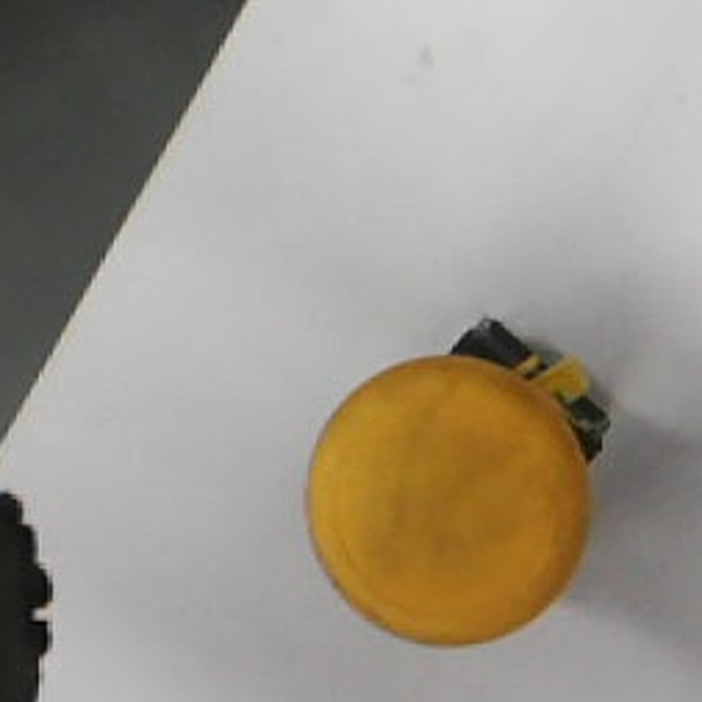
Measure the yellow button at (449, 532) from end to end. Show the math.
True size ≈ 3.7 cm
Endpoints: (449, 356), (449, 642)
Size in the image = 642 - 356 = 286 px
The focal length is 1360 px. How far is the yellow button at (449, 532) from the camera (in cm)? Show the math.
Depth = focal length * true size / size in the image = 1360 * 3.7 / 286 = 17.6 cm
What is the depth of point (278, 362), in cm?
25.8
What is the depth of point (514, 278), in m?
0.25
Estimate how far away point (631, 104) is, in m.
0.25
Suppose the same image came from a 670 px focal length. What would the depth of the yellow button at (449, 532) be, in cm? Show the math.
Depth = focal length * true size / size in the image = 670 * 3.7 / 286 = 8.7 cm
